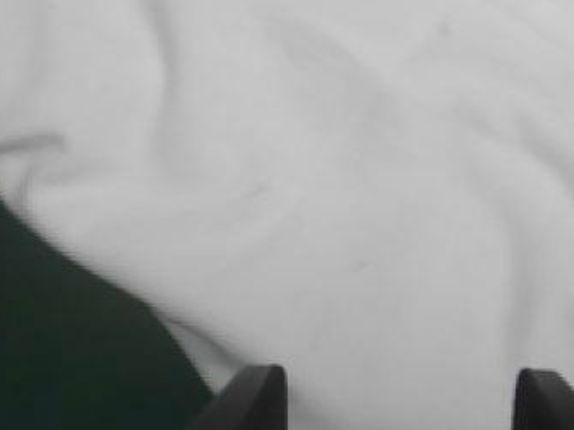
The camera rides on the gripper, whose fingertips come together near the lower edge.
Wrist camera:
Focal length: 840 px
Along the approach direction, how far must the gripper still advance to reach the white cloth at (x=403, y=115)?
Around 0.105 metres
